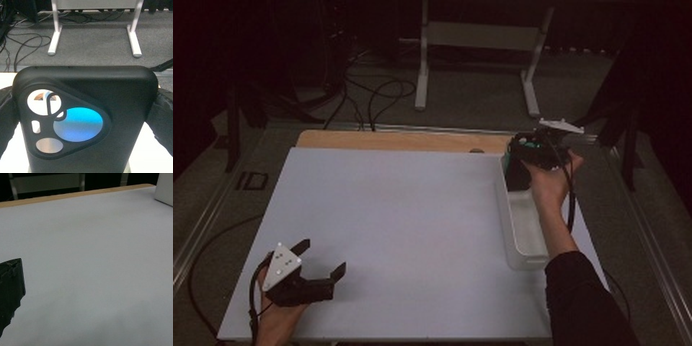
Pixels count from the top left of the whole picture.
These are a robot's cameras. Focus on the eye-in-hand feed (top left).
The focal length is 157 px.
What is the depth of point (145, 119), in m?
0.089
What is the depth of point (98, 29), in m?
1.661
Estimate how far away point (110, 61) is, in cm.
133.7
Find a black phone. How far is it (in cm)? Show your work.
Pixel: (86, 119)
Opposite edges: (20, 119), (145, 119)
Size in the image = 145 - 20 = 125 px
Physical size ≈ 7.0 cm
Depth = focal length · physical size / size in the image = 157 · 7.0 / 125 = 8.8 cm
